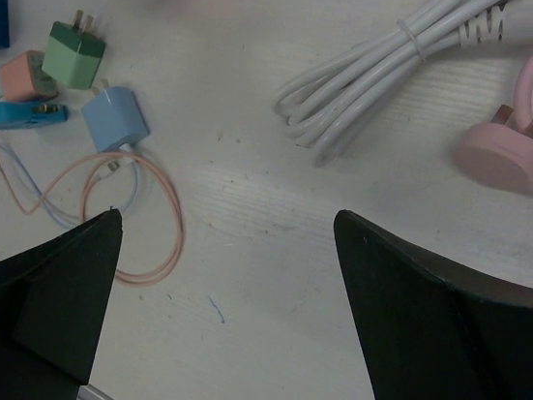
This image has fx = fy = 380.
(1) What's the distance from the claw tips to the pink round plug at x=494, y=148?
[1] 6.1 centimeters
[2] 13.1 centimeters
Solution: 2
